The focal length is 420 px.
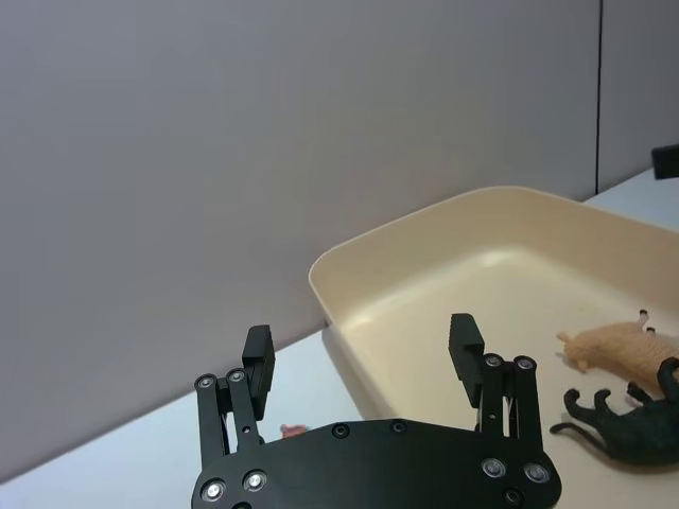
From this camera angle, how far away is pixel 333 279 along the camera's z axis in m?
0.390

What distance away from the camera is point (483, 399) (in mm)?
142

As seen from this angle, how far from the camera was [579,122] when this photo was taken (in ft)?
1.613

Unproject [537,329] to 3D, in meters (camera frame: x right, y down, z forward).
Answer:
(0.168, 0.061, 0.350)

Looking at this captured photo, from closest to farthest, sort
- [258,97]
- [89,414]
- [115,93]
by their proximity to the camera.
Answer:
1. [115,93]
2. [258,97]
3. [89,414]

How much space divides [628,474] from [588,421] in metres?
0.033

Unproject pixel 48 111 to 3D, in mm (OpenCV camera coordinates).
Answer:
(-188, -94, 268)

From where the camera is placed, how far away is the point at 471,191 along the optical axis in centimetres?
45.5

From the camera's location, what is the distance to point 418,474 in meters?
0.106

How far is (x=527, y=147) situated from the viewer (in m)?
0.470

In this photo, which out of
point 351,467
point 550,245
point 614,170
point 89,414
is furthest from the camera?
point 614,170

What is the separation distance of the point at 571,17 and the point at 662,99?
0.218 meters

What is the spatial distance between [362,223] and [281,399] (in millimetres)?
177

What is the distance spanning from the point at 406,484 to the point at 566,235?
35.7 cm

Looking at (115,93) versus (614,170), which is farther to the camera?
(614,170)

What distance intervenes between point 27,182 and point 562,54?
508mm

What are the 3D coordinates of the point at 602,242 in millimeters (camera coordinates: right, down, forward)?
(229, -12, 360)

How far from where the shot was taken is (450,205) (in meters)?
0.430

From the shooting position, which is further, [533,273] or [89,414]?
[533,273]

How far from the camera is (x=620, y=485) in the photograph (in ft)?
0.780

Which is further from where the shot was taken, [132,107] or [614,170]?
[614,170]

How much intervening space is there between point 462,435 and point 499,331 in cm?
25.9

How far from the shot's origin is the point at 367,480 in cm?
10.6
